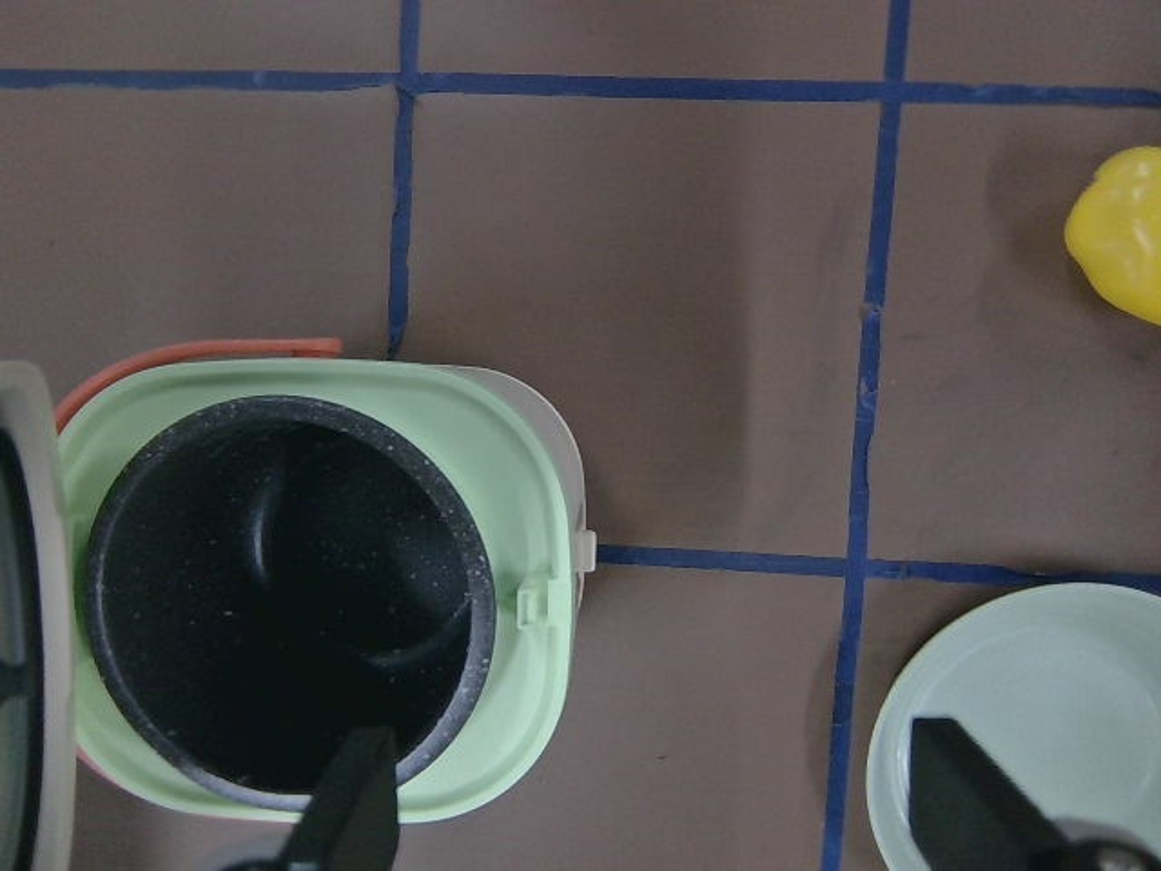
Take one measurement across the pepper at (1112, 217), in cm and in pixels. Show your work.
Real span ≈ 6.7 cm
Edges: (1112, 156), (1112, 303)
Span in pixels = 303 − 156 = 147 px
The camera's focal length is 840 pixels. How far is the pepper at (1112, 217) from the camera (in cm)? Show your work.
Distance from the camera = focal length × real span / span in pixels = 840 × 6.7 / 147 = 38.3 cm
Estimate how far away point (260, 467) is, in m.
0.37
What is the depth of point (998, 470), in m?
0.43
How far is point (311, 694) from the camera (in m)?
0.35
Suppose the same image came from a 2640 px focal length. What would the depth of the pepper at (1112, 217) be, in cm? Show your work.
Distance from the camera = focal length × real span / span in pixels = 2640 × 6.7 / 147 = 120.3 cm
